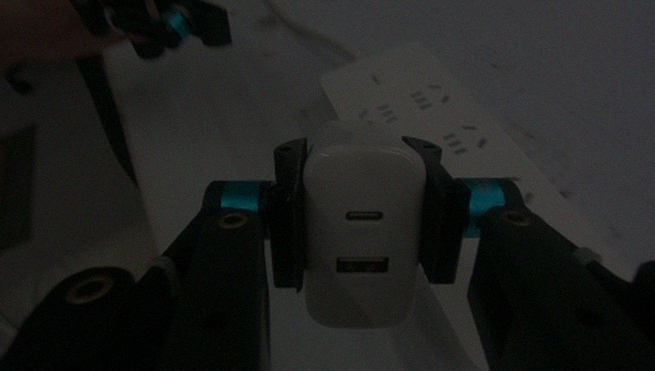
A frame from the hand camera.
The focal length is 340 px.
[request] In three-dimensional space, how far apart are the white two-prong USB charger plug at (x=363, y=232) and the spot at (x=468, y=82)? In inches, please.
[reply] The white two-prong USB charger plug at (x=363, y=232) and the spot at (x=468, y=82) are 8.9 inches apart.
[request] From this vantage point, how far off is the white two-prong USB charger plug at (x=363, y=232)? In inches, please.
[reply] Looking through the camera, the white two-prong USB charger plug at (x=363, y=232) is about 3.7 inches away.
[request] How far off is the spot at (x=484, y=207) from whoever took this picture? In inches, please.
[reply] The distance between the lens and the spot at (x=484, y=207) is 3.4 inches.
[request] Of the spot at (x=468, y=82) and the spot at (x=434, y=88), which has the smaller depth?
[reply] Of the spot at (x=468, y=82) and the spot at (x=434, y=88), the shallower in depth is the spot at (x=434, y=88).
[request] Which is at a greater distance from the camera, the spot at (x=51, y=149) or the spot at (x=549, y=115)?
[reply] Comparing how far the spot at (x=51, y=149) and the spot at (x=549, y=115) are from the camera, the farther is the spot at (x=51, y=149).
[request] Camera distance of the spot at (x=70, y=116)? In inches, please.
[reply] Along the camera's viewing axis, the spot at (x=70, y=116) is 53.9 inches out.
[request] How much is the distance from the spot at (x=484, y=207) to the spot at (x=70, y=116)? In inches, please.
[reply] The Euclidean distance from the spot at (x=484, y=207) to the spot at (x=70, y=116) measures 67.4 inches.
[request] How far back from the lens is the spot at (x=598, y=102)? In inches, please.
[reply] The spot at (x=598, y=102) sits 9.5 inches from the camera.
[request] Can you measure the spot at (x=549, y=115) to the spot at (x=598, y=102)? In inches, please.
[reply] The Euclidean distance from the spot at (x=549, y=115) to the spot at (x=598, y=102) measures 1.4 inches.
